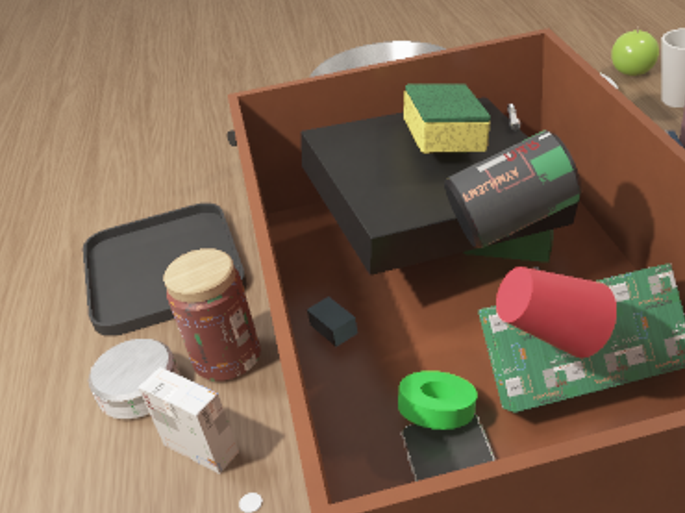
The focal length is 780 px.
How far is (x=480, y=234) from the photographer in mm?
706

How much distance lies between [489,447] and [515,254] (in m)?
0.273

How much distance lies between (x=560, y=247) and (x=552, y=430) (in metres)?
0.268

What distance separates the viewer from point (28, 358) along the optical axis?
86.4 centimetres

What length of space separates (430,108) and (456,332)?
0.239 meters

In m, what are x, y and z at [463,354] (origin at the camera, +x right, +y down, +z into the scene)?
(0.122, 0.099, 0.772)

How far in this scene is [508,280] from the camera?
2.093 ft

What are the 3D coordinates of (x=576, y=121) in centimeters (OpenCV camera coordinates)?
(27.5, -15.8, 90.7)

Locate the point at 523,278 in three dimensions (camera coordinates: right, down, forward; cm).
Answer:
(14.6, 1.8, 62.0)

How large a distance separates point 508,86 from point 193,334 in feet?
1.671

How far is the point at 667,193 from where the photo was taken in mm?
734

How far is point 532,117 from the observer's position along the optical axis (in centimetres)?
101.3

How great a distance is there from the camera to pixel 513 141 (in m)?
0.881

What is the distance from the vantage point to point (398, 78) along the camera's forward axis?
3.099 ft

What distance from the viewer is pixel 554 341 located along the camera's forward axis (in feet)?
2.065

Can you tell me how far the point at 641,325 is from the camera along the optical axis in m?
0.688
